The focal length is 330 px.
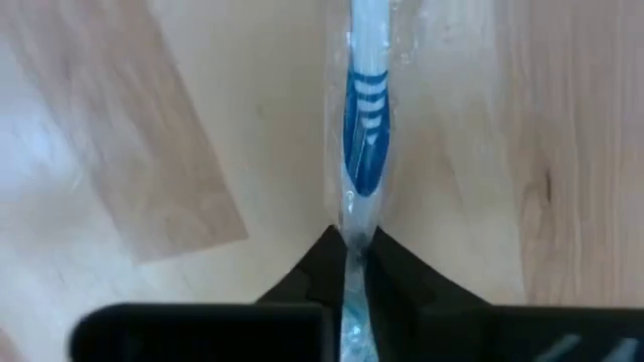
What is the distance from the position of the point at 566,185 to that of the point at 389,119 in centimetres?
5.6

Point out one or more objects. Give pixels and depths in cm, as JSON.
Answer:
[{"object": "thin blue-white stick", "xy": [364, 141], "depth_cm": 9.1}]

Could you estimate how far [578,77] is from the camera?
85 mm

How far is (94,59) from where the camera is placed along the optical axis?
0.092 metres

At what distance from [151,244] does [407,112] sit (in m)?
0.096

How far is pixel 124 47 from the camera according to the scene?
9.0 centimetres

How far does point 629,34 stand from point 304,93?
0.271ft

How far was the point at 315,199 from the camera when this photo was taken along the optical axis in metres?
0.103

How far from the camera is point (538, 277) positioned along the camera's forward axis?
0.107 meters

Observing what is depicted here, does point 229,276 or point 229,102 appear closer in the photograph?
point 229,102

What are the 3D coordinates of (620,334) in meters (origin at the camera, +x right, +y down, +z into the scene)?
(0.032, 0.017, 0.035)

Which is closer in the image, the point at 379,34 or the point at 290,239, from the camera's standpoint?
the point at 379,34

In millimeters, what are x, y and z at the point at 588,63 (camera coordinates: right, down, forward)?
(69, -31, 83)

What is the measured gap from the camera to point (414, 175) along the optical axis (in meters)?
0.097

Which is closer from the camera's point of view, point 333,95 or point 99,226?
point 333,95

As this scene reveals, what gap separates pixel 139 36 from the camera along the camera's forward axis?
0.293 feet

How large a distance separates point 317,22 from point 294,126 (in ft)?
0.092

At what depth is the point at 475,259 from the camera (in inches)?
4.18
